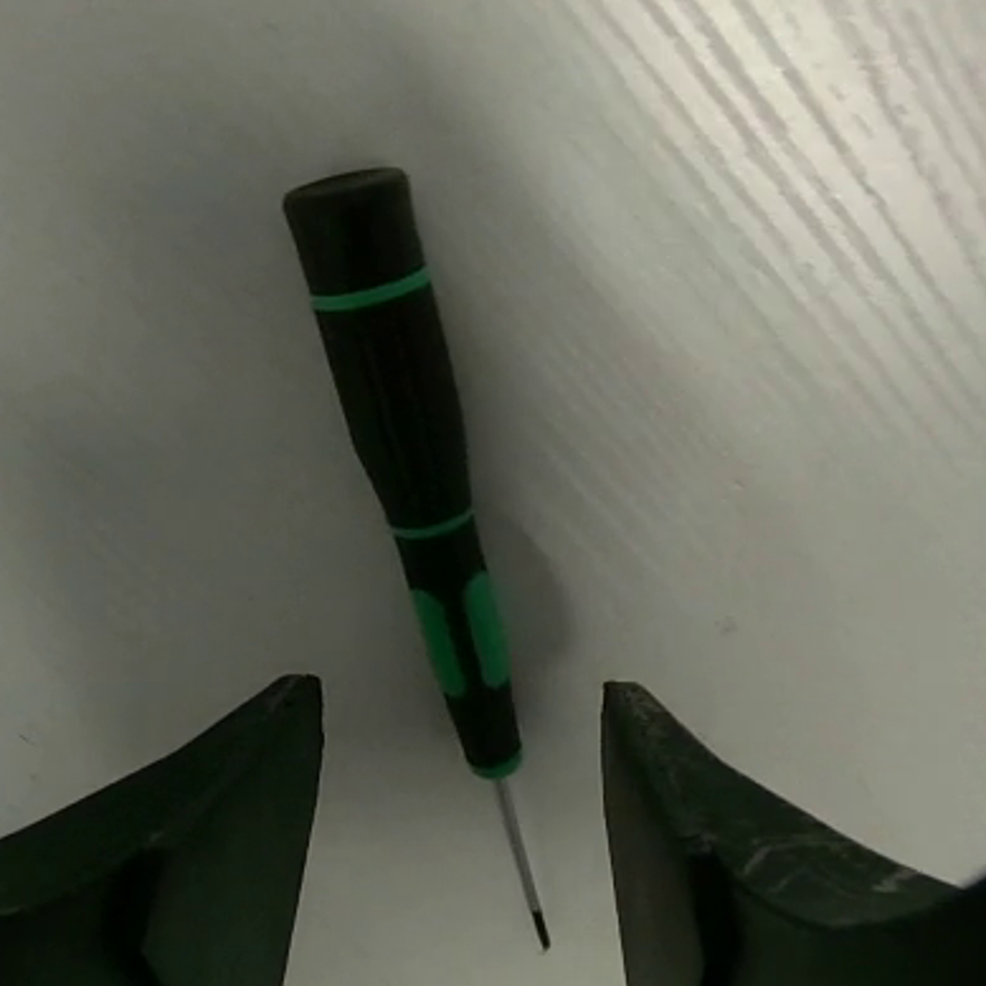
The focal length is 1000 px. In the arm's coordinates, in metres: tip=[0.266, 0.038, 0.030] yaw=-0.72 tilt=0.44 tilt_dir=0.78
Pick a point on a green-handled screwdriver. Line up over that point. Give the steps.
Green-handled screwdriver: at (351, 219)
Where the gripper would land: (457, 667)
Error right in the image ≈ -0.013 m
Error up in the image ≈ 0.067 m
Image right, in the arm's axes = (cos(yaw), sin(yaw)) = (cos(-0.72), sin(-0.72)) = (0.752, -0.659)
Image up, in the arm's axes = (-sin(yaw), cos(yaw)) = (0.659, 0.752)
Move = error right · image right + error up · image up = -0.013 · (0.752, -0.659) + 0.067 · (0.659, 0.752) = (0.034, 0.059) m
Goal = tip + move = (0.266, 0.038) + (0.034, 0.059) = (0.300, 0.097) m
Distance to move = √(0.034² + 0.059²) = 0.068 m
Lined up before the move (within 0.02 m)? 0.068 ≥ 0.02, so no
